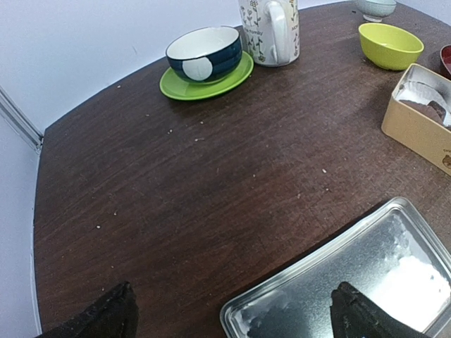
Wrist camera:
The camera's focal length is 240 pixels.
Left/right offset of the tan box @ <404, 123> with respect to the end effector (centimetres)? 18.1 right
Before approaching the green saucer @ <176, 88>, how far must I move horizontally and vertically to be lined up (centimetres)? 8.8 left and 6.9 up
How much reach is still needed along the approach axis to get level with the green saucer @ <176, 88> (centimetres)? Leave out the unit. 30.0
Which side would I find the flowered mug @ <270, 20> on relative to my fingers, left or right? right
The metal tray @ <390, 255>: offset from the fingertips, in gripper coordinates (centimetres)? 13.4 right, 4.2 down and 5.9 forward
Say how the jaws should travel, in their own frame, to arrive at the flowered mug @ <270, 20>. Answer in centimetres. 4.8 right, 16.6 up and 27.1 forward
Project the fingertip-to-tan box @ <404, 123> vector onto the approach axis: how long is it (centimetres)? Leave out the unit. 14.6
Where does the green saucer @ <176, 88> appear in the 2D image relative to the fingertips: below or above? Above
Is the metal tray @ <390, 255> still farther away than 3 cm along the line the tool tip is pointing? Yes
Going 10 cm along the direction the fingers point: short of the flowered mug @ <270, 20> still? Yes
